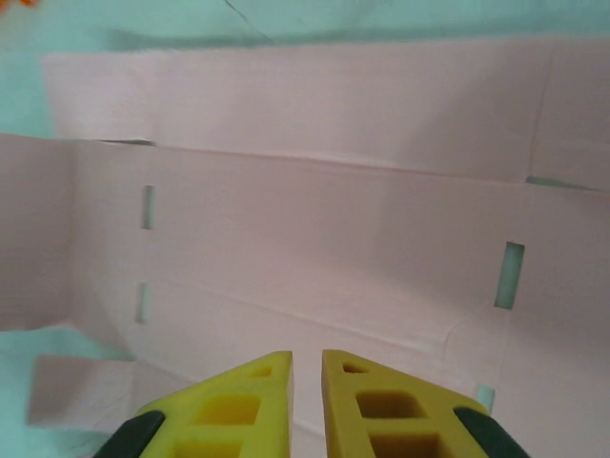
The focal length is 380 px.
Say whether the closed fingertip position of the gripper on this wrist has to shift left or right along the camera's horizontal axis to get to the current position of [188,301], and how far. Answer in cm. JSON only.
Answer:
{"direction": "left", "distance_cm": 5.1}

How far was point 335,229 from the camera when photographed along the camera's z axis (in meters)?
0.135

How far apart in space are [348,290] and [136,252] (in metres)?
0.104

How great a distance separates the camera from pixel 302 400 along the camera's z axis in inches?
5.68

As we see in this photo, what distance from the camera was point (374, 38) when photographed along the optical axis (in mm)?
125

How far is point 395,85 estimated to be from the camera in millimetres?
123

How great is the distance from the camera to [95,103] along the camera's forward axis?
182 mm

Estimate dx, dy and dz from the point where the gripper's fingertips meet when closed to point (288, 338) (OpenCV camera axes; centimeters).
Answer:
(-0.6, 0.7, 5.2)

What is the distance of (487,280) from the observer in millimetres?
115

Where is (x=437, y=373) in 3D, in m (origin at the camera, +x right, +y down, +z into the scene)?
(0.045, 0.047, 0.123)

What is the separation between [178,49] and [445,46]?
0.357 feet

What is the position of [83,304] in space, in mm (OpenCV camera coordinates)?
(-114, 39, 195)

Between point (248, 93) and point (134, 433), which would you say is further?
point (248, 93)

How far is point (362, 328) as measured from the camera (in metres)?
0.133

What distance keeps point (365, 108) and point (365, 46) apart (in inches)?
0.82

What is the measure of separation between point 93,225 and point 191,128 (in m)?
0.076

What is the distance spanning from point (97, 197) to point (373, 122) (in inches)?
5.51

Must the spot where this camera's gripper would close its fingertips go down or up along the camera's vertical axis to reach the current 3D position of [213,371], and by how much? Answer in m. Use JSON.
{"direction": "down", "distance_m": 0.026}

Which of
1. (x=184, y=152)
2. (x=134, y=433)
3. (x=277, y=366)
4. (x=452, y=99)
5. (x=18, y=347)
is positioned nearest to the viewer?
(x=134, y=433)

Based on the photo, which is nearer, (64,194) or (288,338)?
(288,338)

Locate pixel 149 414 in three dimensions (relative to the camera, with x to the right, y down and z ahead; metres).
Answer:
(-0.026, 0.031, 0.063)

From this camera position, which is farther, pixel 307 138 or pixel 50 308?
pixel 50 308

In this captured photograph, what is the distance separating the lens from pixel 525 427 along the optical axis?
11.3 cm

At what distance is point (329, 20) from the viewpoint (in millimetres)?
131

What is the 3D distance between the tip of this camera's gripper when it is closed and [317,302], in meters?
0.048

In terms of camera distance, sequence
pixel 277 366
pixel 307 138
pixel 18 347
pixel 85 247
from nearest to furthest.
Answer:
pixel 277 366
pixel 307 138
pixel 85 247
pixel 18 347

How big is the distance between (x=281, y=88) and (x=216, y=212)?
56 mm
